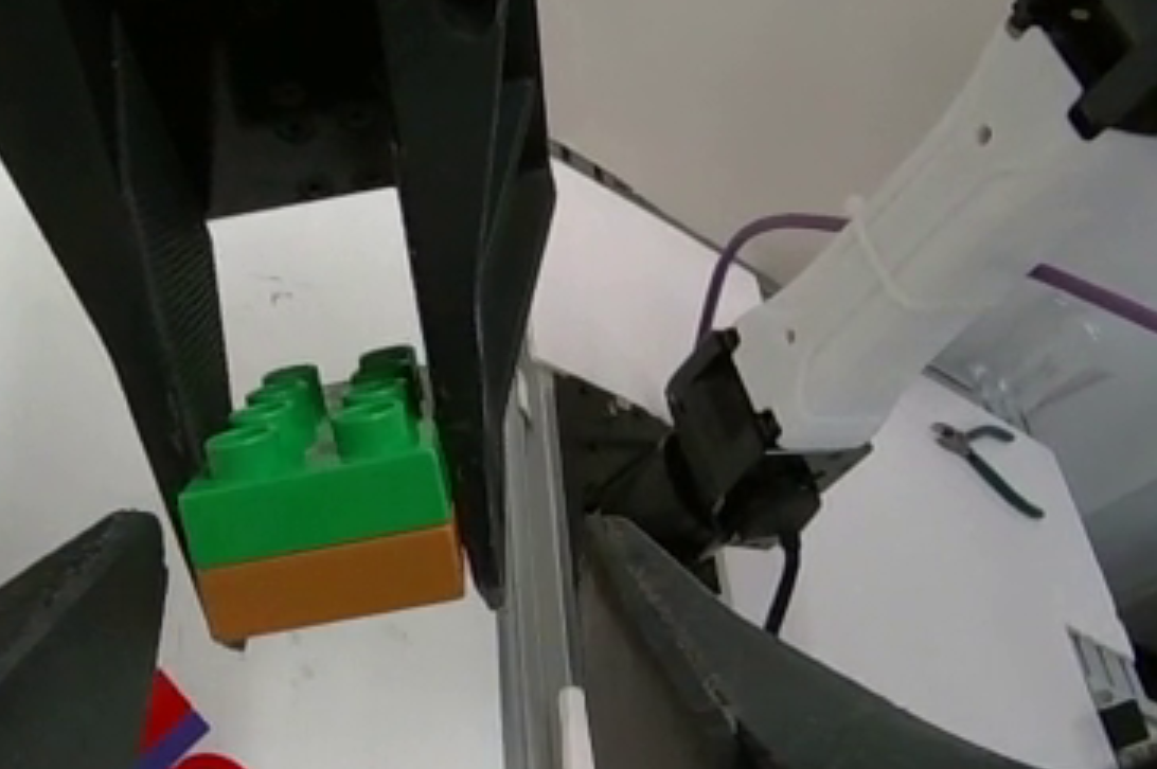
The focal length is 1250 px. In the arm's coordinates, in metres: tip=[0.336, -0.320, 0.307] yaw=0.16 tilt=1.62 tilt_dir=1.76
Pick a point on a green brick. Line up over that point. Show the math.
Green brick: at (316, 468)
Going straight down, the gripper lands at: (363, 543)
Error right in the picture ≈ -0.007 m
Error up in the picture ≈ 0.006 m
Picture right, in the arm's axes = (cos(yaw), sin(yaw)) = (cos(0.16), sin(0.16)) = (0.987, 0.159)
Picture up, in the arm's axes = (-sin(yaw), cos(yaw)) = (-0.159, 0.987)
Move = error right × picture right + error up × picture up = -0.007 × (0.987, 0.159) + 0.006 × (-0.159, 0.987) = (-0.008, 0.005) m
Goal = tip + move = (0.336, -0.320) + (-0.008, 0.005) = (0.328, -0.315) m
Distance to move = √((-0.008)² + 0.005²) = 0.009 m
Already lined up (within 0.02 m)? 0.009 < 0.02, so yes
